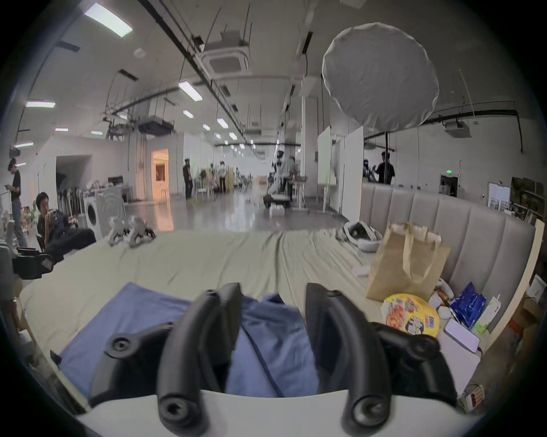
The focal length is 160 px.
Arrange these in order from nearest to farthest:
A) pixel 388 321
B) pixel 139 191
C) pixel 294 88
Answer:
1. pixel 388 321
2. pixel 294 88
3. pixel 139 191

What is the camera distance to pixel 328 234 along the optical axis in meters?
1.026

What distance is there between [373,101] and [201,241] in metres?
1.487

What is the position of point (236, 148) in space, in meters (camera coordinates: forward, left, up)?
(6.897, 1.685, 3.220)

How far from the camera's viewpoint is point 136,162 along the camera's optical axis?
519.8 cm

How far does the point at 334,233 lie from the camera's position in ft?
3.385

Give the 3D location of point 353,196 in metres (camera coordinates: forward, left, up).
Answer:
(2.822, -1.518, 0.427)

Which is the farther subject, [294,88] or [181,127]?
[181,127]

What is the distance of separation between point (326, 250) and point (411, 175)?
7.046 m

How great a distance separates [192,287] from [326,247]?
67.0 cm

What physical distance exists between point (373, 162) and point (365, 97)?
7592mm

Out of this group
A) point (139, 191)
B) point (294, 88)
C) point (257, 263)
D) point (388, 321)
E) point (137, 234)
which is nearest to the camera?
point (388, 321)

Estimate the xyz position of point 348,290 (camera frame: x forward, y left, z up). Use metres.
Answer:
(0.493, -0.260, -0.249)

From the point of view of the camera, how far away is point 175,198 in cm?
616.0

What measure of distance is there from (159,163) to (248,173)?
4255 mm

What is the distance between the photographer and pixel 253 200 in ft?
18.041

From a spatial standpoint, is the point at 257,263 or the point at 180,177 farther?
the point at 180,177

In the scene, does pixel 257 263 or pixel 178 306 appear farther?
pixel 257 263

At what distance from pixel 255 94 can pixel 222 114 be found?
1772 mm

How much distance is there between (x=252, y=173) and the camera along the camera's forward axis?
7.105 m

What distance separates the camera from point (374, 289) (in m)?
0.416

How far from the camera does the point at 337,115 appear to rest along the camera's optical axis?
18.867 feet

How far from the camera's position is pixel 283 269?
63.6cm
